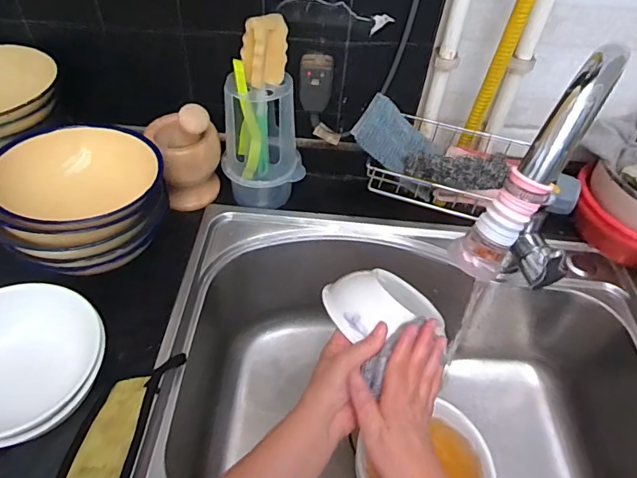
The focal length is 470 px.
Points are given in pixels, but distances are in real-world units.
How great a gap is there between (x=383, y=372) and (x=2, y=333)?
39.9 centimetres

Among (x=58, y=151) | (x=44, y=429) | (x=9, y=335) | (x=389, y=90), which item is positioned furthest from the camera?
(x=389, y=90)

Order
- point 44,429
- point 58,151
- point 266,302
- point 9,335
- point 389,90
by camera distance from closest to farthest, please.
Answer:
point 44,429, point 9,335, point 58,151, point 389,90, point 266,302

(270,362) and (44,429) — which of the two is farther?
(270,362)

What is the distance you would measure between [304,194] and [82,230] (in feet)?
1.148

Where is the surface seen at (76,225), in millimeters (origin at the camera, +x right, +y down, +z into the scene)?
(-255, -14, 477)

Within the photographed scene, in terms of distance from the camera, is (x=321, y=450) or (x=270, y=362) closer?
(x=321, y=450)

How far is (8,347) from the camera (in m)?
0.484

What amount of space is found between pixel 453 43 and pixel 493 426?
52.6cm

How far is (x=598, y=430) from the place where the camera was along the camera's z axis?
2.048 feet

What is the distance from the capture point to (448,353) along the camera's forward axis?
1.768 feet

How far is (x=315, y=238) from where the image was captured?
680mm

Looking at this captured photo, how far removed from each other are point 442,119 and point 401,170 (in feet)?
0.529

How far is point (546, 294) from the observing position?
64.9cm

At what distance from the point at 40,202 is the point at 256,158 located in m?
0.268

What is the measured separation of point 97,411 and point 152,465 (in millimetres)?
78

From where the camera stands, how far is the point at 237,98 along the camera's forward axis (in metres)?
0.569

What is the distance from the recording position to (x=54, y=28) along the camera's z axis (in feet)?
1.895

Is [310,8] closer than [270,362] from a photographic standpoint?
Yes

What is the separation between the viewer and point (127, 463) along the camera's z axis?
44.2 centimetres

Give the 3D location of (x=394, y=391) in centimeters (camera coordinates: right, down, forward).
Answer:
(7.1, 14.5, 46.7)

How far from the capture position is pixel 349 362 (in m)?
0.475

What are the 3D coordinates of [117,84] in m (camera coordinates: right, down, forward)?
(-0.285, -0.219, 0.633)
